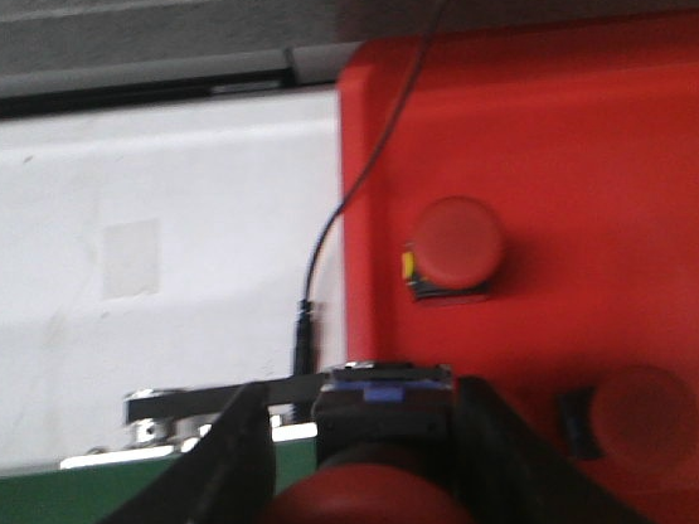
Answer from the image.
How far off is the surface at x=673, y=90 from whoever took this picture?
13.1 inches

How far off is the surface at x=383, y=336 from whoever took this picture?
11.7 inches

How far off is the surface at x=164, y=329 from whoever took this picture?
13.0 inches

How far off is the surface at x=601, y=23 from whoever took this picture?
12.1 inches

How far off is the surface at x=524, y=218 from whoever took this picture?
12.7 inches

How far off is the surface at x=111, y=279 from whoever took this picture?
13.4 inches

